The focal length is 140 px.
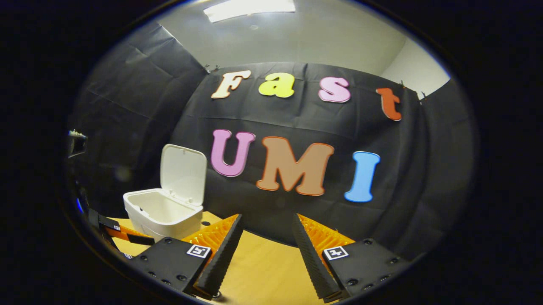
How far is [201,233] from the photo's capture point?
0.311 ft

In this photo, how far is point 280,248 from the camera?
57.0cm

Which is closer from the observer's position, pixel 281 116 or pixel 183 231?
pixel 183 231

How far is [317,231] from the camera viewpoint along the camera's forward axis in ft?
0.334

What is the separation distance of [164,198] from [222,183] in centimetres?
41.8

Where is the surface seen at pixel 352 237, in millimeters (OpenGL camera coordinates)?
(414, -395, -501)

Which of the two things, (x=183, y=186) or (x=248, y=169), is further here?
(x=248, y=169)

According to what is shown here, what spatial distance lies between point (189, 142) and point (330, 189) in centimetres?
88.6

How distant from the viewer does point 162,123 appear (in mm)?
769

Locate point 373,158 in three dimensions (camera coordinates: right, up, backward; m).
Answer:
(0.500, 0.042, -0.521)

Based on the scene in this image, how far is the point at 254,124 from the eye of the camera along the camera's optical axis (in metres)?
0.729

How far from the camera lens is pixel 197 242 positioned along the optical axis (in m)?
0.080

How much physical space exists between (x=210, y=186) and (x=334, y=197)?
2.217 feet

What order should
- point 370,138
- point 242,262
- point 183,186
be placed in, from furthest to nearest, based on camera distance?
point 370,138 → point 242,262 → point 183,186

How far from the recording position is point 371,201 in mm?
499

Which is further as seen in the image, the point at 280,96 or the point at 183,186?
the point at 280,96

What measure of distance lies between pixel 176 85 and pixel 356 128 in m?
1.345

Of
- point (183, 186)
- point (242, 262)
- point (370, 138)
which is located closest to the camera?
point (183, 186)

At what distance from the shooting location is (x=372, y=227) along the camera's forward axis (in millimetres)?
472

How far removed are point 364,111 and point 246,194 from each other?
0.806 m

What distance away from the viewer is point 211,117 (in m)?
0.820

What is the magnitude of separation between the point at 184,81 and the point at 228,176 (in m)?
0.993

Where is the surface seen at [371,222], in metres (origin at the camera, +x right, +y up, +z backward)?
(0.503, -0.307, -0.479)
